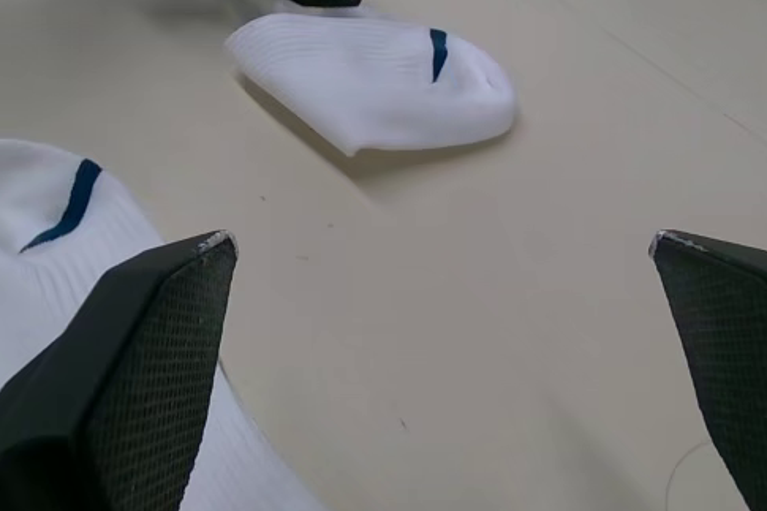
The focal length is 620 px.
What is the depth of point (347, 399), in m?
0.182
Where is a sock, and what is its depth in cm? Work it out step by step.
Position in the image: (374, 83)
Edge pixels: (253, 81), (512, 93)
Span in the image = √((512 − 253)² + (93 − 81)²) = 259 px
Actual span ≈ 11.8 cm
Depth = focal length × actual span / span in the image = 620 × 11.8 / 259 = 28.2 cm
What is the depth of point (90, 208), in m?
0.223
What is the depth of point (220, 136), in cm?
25.8
